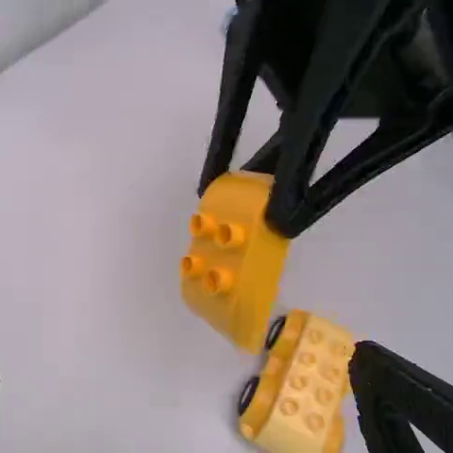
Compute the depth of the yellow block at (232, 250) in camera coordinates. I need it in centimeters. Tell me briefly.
Estimated at 12.0 centimeters.
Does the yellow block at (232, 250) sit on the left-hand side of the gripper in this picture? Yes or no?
no
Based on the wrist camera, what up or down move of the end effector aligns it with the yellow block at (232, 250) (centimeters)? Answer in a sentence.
Offset is 1.4 centimeters up.
